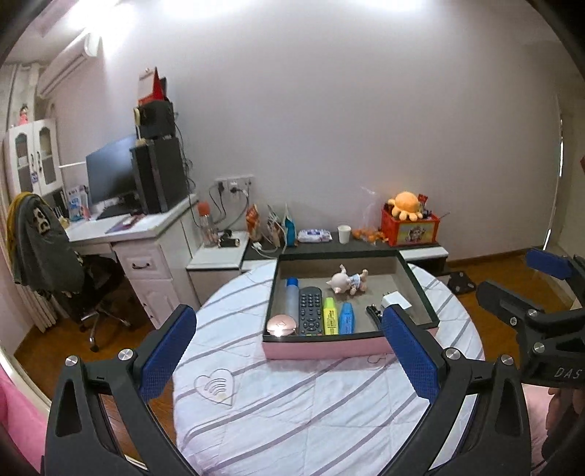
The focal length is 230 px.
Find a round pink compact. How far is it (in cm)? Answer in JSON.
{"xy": [281, 324], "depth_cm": 32.2}
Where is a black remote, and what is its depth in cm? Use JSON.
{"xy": [309, 296], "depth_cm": 41.9}
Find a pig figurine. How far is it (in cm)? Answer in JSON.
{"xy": [342, 283], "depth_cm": 42.8}
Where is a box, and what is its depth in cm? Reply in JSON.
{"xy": [391, 275], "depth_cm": 47.6}
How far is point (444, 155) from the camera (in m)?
1.13
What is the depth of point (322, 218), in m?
1.34
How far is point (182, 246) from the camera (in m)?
1.08
